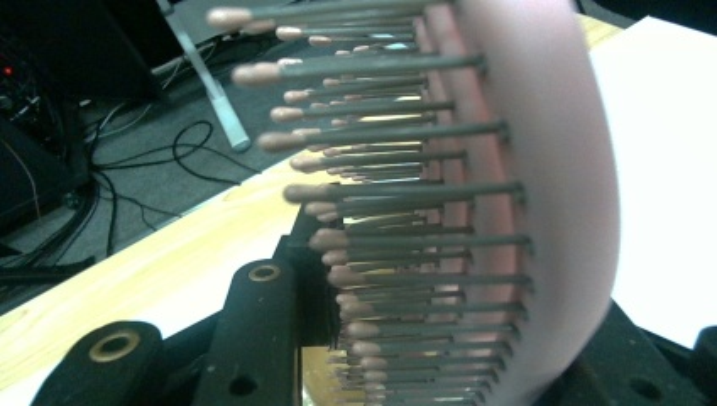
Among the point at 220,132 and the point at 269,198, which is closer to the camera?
the point at 269,198

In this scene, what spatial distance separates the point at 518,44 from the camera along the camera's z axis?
44 mm

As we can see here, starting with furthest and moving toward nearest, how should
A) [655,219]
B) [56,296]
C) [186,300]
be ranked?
1. [56,296]
2. [186,300]
3. [655,219]

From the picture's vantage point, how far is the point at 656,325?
0.215 metres

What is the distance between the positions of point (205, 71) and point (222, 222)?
1.311 meters

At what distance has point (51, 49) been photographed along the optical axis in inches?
52.65

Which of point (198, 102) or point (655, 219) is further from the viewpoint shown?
point (198, 102)

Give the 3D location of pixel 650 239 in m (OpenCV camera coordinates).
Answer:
(0.197, 0.024, 0.246)

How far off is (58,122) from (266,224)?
1.476m

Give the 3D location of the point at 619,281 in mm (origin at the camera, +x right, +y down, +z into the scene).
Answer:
(168, 50, 234)

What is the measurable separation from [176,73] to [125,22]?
330mm

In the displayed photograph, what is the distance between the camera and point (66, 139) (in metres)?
1.372

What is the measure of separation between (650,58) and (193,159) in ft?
4.406

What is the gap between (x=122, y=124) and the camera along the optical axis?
1576 mm

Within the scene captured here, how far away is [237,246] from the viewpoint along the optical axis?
331 mm

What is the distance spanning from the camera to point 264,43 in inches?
70.84

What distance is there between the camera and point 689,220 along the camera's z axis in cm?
24.9

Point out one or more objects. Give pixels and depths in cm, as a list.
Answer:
- pink hairbrush [541, 195]: 4.8 cm
